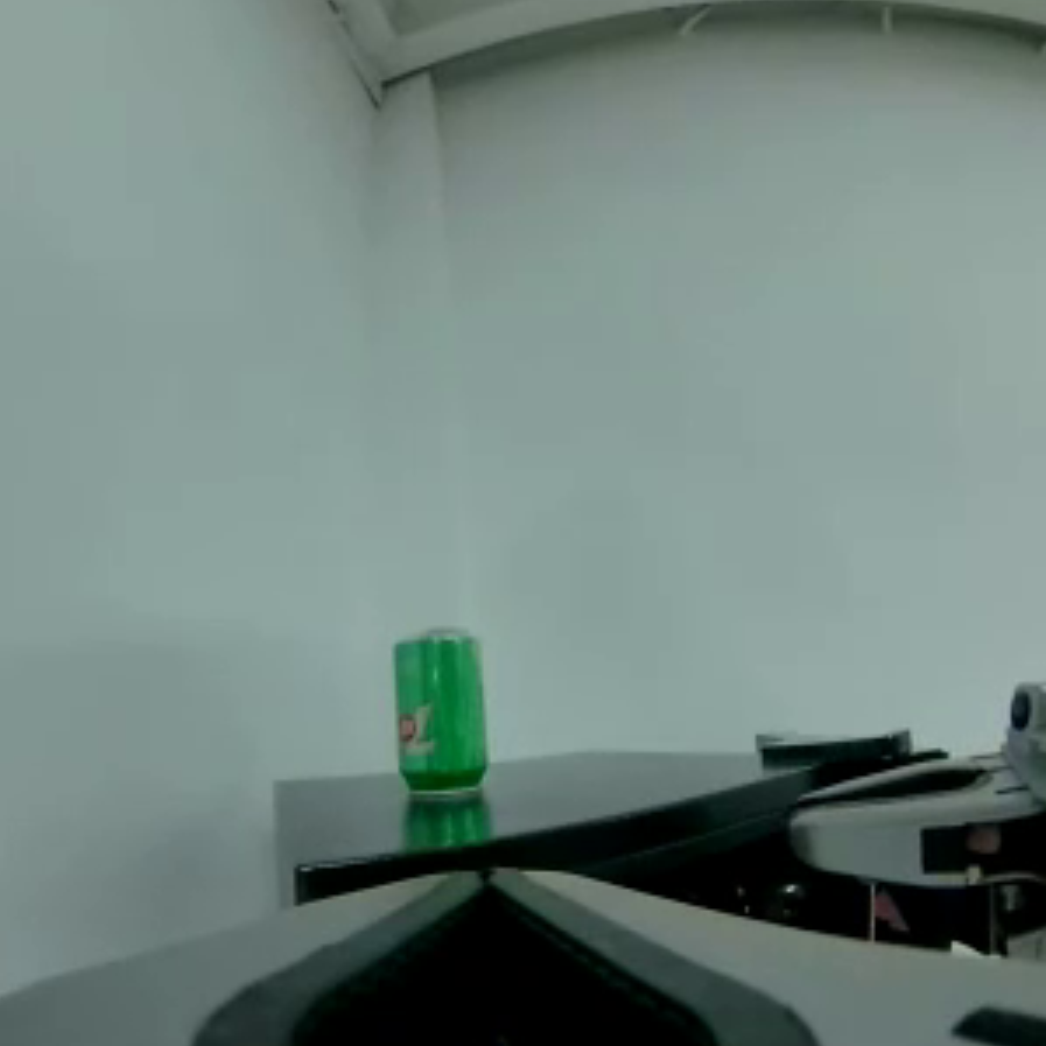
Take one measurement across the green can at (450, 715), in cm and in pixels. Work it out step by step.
Real size ~ 6.0 cm
Edge pixels: (397, 715), (484, 715)
Apparent size = 484 - 397 = 87 px
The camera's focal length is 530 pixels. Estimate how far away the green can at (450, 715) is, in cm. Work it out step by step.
Distance = focal length * real size / apparent size = 530 * 6.0 / 87 = 36.6 cm
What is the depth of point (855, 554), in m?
0.691
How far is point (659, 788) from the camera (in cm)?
28.9
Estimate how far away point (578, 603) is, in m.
0.788
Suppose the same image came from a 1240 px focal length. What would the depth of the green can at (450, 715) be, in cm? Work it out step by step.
Distance = focal length * real size / apparent size = 1240 * 6.0 / 87 = 85.5 cm
